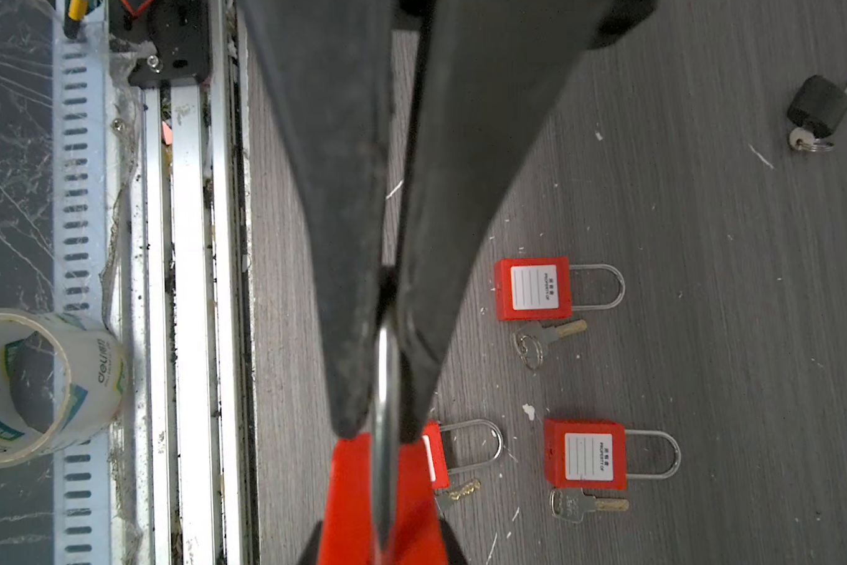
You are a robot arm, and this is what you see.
1. Which piece, right or left, would the dark padlock at [820, 103] land in if the picture were sliced top to bottom at a point between the dark padlock at [820, 103] and the key at [571, 503]?
right
2. Would cropping away the left half of this picture keep the dark padlock at [820, 103] in view?
yes
3. Which is safer from a crop that removes the bottom part of the photo, the dark padlock at [820, 103] or the key at [571, 503]?
the dark padlock
